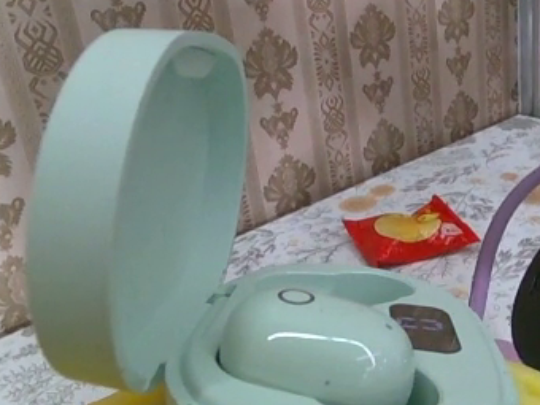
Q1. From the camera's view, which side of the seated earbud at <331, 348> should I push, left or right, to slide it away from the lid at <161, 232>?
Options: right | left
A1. left

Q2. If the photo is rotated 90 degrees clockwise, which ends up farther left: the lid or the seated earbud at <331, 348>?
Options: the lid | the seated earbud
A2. the seated earbud

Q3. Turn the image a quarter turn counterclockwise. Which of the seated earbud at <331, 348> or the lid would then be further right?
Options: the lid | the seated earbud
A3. the seated earbud

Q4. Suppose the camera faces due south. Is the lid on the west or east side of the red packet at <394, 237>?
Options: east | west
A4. east

